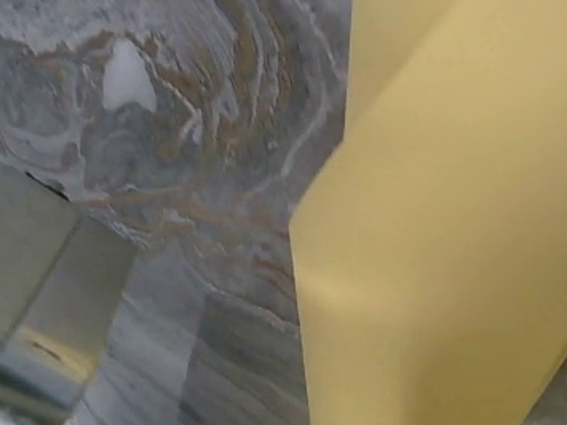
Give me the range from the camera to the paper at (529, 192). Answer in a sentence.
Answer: The distance from the camera to the paper at (529, 192) is 9.6 cm.
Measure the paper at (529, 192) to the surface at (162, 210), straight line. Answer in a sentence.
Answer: The direct distance between the paper at (529, 192) and the surface at (162, 210) works out to 9.4 cm.
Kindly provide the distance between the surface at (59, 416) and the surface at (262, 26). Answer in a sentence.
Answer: Taking depth into account, the surface at (59, 416) and the surface at (262, 26) are 9.0 cm apart.
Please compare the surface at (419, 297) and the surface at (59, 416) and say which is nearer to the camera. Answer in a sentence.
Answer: The nearer to the camera, of the surface at (419, 297) and the surface at (59, 416), is the surface at (59, 416).
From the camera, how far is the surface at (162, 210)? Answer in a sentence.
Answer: The surface at (162, 210) sits 16.1 cm from the camera.
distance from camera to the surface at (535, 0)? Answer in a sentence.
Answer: In this image, the depth of the surface at (535, 0) is roughly 9.4 cm.
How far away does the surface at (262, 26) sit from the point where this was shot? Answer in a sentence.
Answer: The surface at (262, 26) sits 13.4 cm from the camera.
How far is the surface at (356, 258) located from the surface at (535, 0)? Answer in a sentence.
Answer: In the real scene, the surface at (356, 258) and the surface at (535, 0) are separated by 5.5 cm, point to point.
